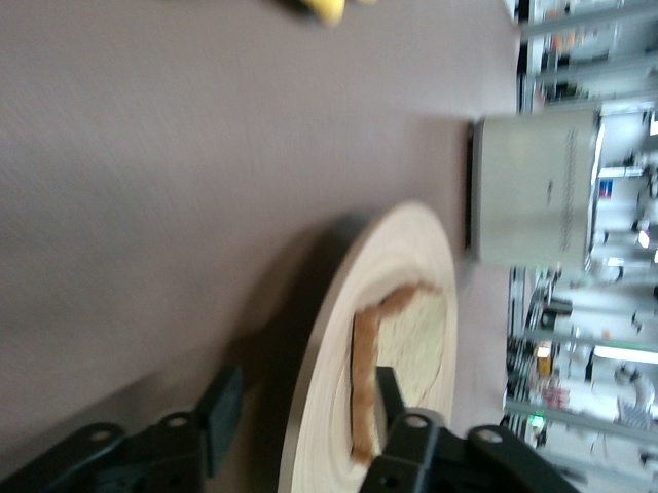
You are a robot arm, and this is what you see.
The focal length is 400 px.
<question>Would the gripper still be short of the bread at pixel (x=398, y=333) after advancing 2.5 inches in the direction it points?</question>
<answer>yes</answer>
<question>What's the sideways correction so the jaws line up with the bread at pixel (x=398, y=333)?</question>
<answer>right by 5.7 centimeters</answer>
